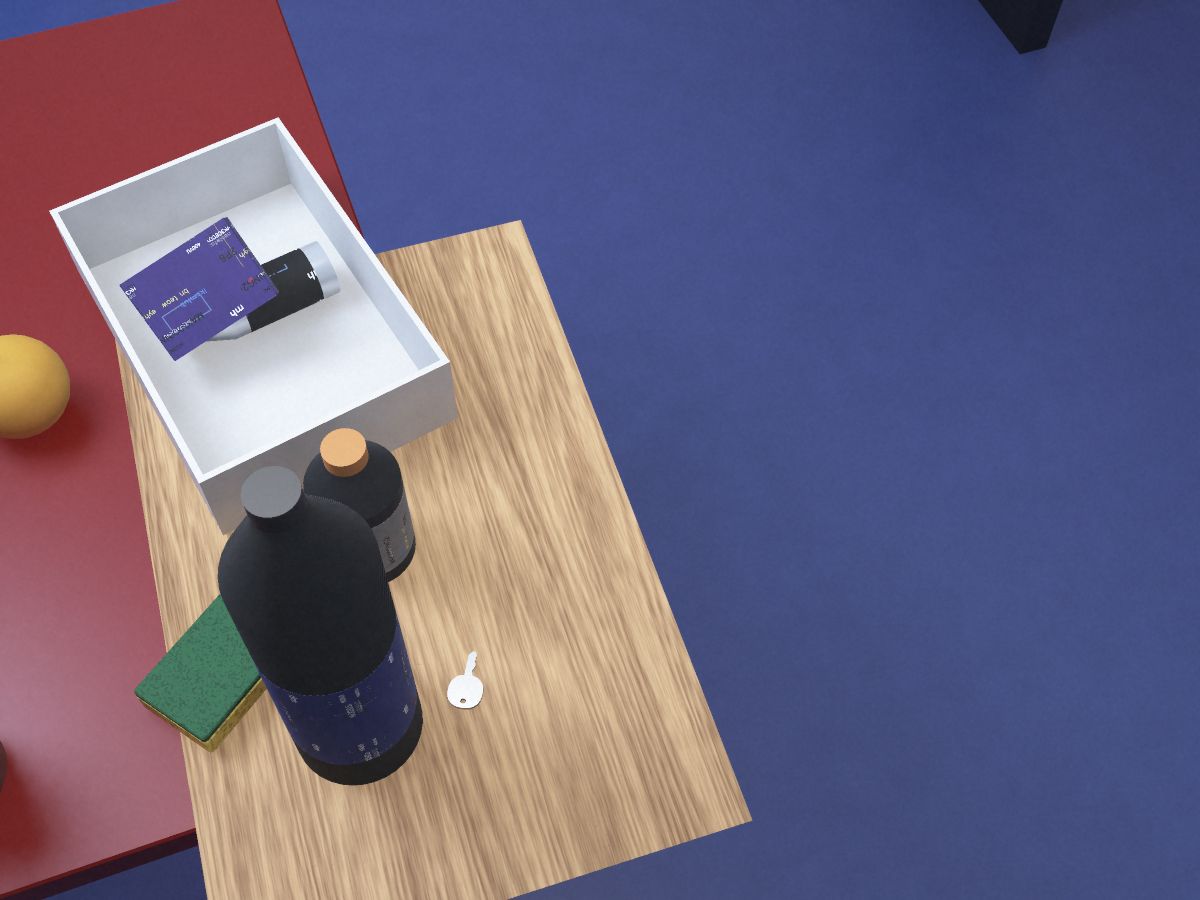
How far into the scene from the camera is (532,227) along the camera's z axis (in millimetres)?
2323

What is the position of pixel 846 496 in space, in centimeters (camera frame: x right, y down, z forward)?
(36.6, 6.9, 204.1)

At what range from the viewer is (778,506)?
2.03m

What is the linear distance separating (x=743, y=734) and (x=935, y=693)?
0.892 ft

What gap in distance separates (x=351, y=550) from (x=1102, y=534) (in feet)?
5.07

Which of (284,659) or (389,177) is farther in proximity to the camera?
(389,177)

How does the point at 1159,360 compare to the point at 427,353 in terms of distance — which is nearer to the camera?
the point at 427,353

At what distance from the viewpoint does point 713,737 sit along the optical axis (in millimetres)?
943

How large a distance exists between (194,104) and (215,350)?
292 mm

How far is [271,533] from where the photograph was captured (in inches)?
27.19

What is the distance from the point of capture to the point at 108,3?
2620 millimetres

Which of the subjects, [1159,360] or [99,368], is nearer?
[99,368]

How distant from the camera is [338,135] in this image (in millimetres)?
2436

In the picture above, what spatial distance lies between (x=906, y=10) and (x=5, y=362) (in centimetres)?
205.6

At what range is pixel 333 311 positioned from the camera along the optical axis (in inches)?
44.77

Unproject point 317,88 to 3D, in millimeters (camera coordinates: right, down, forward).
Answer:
(-514, -657, 2500)

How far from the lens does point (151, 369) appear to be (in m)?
1.10
